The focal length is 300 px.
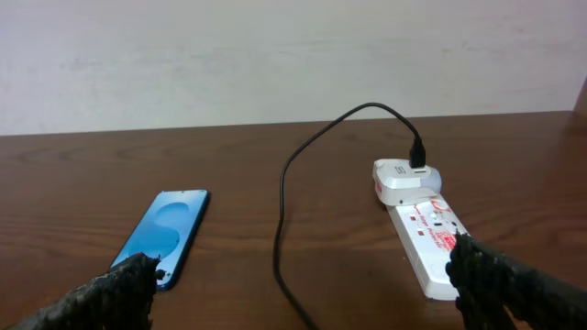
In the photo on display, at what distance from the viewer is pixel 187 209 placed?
1.206ft

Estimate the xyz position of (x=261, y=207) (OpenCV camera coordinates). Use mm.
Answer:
(-37, 57, 383)

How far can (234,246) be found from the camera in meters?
0.328

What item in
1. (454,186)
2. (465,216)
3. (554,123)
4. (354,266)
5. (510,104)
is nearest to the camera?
(354,266)

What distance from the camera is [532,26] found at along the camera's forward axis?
1.746 feet

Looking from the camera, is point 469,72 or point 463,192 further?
point 469,72

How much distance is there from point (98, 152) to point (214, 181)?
0.264 m

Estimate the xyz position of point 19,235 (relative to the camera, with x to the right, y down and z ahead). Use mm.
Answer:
(-331, 88, 361)

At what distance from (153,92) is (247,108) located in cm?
18.9

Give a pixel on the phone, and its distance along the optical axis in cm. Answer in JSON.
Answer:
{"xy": [170, 227], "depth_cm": 34.3}

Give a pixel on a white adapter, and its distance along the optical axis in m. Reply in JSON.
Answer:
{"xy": [405, 177], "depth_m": 0.338}

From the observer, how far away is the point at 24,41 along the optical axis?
1.801 ft

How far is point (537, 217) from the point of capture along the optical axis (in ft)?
1.121

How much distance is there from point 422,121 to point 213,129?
417 mm

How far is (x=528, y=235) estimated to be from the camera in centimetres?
32.0

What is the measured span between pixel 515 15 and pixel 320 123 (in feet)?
1.289

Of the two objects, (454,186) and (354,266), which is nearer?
(354,266)

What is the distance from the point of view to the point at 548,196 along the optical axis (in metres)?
0.373

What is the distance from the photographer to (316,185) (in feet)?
1.374
